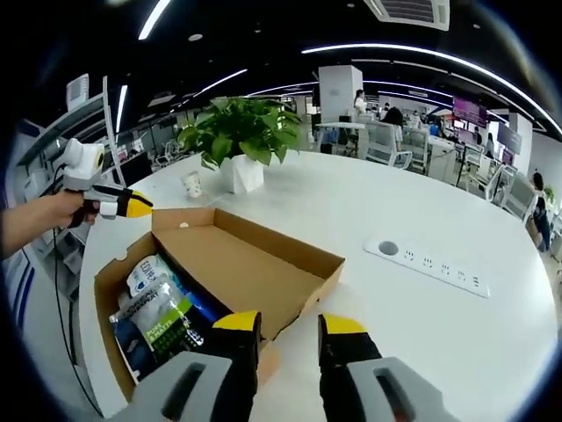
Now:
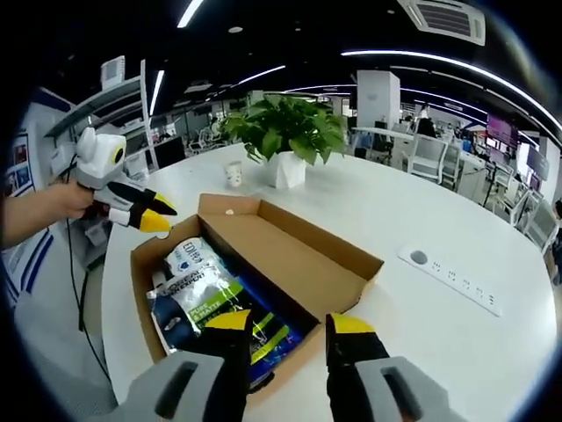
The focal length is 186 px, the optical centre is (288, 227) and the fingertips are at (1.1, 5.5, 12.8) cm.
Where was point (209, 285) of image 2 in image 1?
[162, 304]
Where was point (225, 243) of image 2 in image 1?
[174, 260]
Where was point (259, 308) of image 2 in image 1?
[209, 323]
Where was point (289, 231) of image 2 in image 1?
[245, 238]
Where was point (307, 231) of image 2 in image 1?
[262, 236]
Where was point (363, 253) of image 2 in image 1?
[322, 252]
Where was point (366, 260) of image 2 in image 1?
[325, 259]
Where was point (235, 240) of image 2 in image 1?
[185, 254]
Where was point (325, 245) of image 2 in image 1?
[281, 249]
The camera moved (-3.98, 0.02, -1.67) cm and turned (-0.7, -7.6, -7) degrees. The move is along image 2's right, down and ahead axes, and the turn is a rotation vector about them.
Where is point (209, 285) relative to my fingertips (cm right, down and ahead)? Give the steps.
Same point in image 1: (162, 304)
Lens distortion: too large to triangulate
Depth ≈ 20.9 cm
Right of the camera ≈ -9.9 cm
Down from the camera ≈ 7.3 cm
Offset = (right, down, depth) − fingertips = (-9.9, 7.3, 20.9) − (1.1, 5.5, 12.8) = (-11.0, 1.8, 8.1) cm
Between the fingers? no
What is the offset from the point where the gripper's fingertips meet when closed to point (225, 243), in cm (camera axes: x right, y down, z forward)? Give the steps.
Same point in image 1: (174, 260)
Lens distortion: too large to triangulate
Depth ≈ 25.3 cm
Right of the camera ≈ -9.0 cm
Down from the camera ≈ 2.4 cm
Offset = (right, down, depth) − fingertips = (-9.0, 2.4, 25.3) − (1.1, 5.5, 12.8) = (-10.1, -3.1, 12.5) cm
Between the fingers? no
